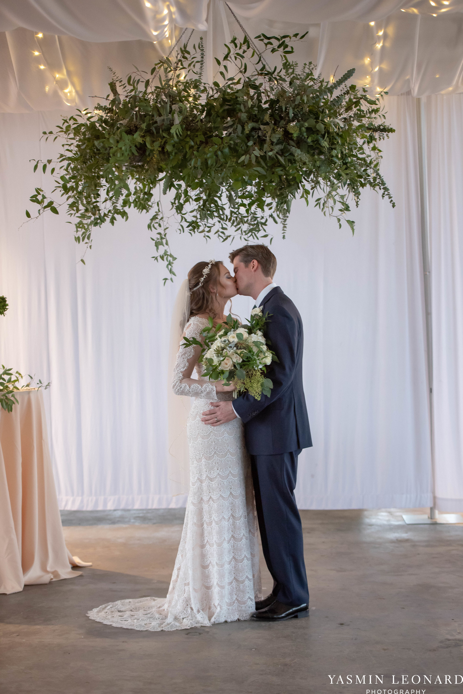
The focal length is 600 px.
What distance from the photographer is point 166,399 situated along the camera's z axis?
5.21 meters

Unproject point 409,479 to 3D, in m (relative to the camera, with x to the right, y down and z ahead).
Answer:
(1.50, 1.12, 5.04)

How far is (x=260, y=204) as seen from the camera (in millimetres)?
2760

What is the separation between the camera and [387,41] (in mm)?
4012

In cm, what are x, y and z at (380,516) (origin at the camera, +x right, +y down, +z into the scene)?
(128, 145, 511)

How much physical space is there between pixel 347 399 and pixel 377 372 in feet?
1.12

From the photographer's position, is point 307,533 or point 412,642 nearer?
point 412,642

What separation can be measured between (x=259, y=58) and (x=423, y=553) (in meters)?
3.34

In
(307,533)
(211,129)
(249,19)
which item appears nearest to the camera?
(211,129)

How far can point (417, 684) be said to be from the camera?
247 centimetres

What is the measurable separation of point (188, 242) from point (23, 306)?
5.10 feet

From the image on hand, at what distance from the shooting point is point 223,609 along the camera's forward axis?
123 inches

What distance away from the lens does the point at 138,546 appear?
454 centimetres

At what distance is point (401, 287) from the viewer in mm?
5031

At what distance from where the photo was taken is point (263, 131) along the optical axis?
8.46ft

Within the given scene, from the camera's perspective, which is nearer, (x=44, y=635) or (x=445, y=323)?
(x=44, y=635)

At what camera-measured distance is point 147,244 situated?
5180 mm

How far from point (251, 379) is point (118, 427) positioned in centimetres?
255

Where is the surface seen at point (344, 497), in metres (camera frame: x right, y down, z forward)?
(0.97, 1.28, 5.09)

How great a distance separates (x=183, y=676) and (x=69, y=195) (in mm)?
2223

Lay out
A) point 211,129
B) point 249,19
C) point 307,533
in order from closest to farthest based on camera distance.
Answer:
1. point 211,129
2. point 249,19
3. point 307,533

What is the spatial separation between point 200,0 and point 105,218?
4.36 feet
